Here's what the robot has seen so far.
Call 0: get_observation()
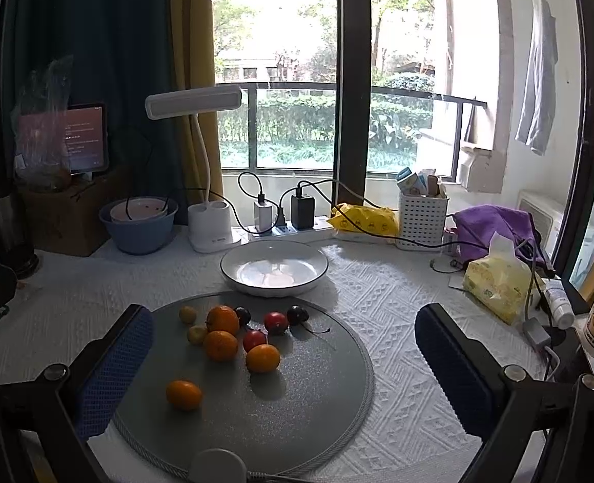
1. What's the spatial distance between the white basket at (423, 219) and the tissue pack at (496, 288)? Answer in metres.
0.224 metres
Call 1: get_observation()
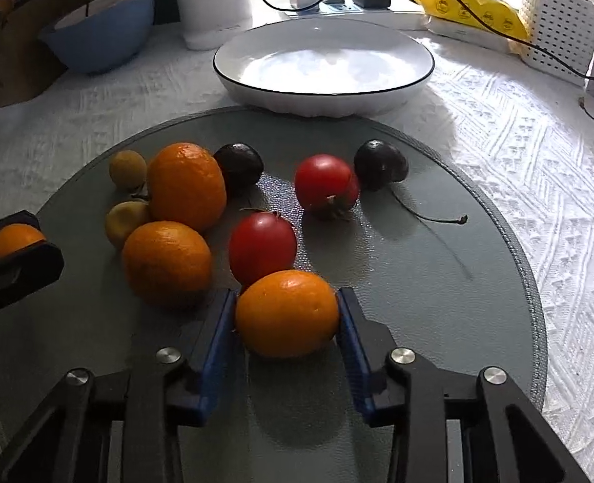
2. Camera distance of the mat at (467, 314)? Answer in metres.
0.124 metres
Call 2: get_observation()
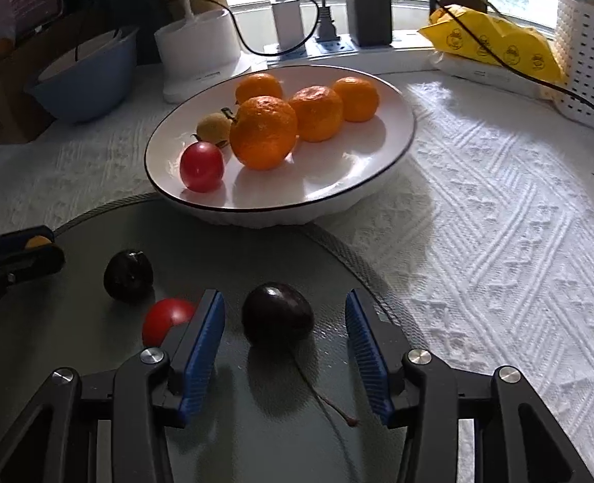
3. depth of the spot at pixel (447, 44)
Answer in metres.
0.226 metres
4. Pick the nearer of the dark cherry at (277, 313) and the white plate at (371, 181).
The dark cherry
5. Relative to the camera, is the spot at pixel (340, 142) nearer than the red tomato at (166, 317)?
No
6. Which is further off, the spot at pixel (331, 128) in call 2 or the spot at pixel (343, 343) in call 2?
The spot at pixel (331, 128) in call 2
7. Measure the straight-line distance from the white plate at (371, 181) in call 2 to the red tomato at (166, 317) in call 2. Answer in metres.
0.105 metres
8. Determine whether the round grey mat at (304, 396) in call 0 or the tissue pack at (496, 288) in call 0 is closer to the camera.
The round grey mat
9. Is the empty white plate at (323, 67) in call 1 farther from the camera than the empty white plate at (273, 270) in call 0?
No
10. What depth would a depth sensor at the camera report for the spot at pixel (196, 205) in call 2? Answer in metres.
0.143 metres
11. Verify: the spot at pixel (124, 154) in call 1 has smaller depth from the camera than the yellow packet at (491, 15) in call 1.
Yes
